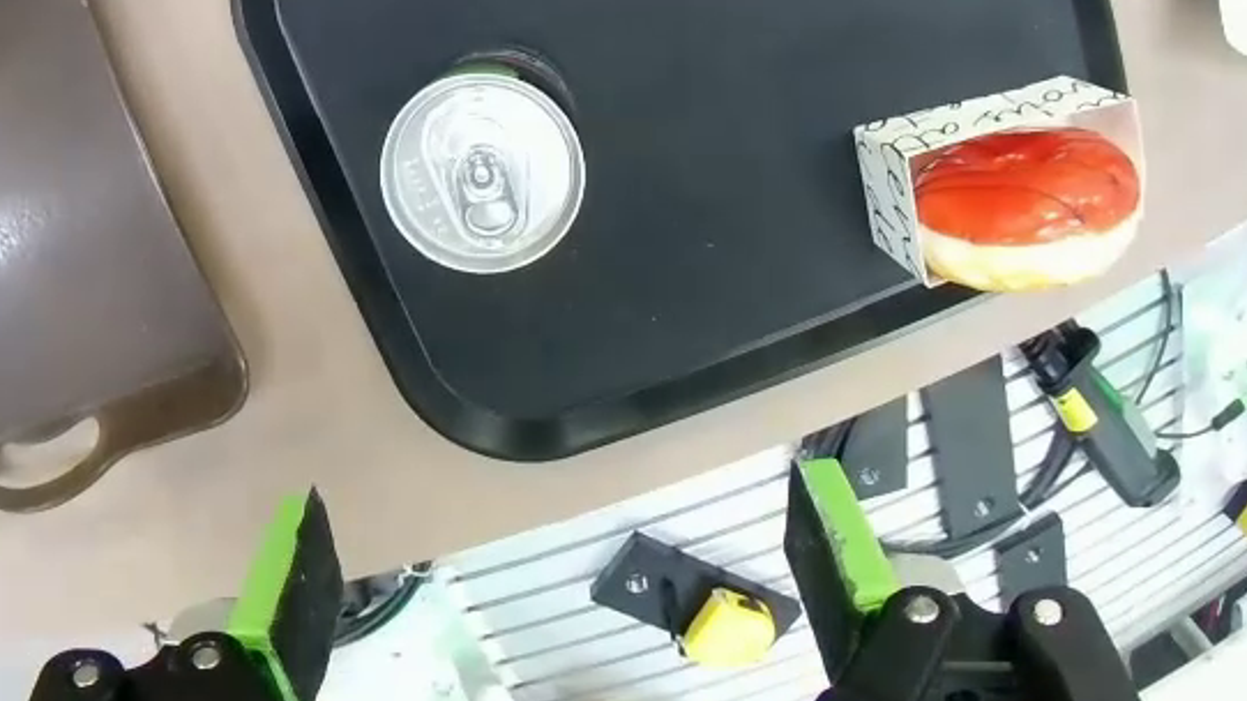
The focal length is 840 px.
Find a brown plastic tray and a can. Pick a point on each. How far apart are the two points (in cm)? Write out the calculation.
Brown plastic tray: at (5, 291), depth ≈ 34.2 cm
Can: at (482, 176), depth ≈ 21.0 cm
Gap across the image ≈ 24.4 cm
Depth gap = 34.2 - 21.0 = 13.2 cm
Straight-line distance = √(gap across the image² + depth gap²) = √(24.4² + 13.2²) = 27.7 cm
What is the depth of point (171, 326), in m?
0.345
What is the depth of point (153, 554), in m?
0.389
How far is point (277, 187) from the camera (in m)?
0.329
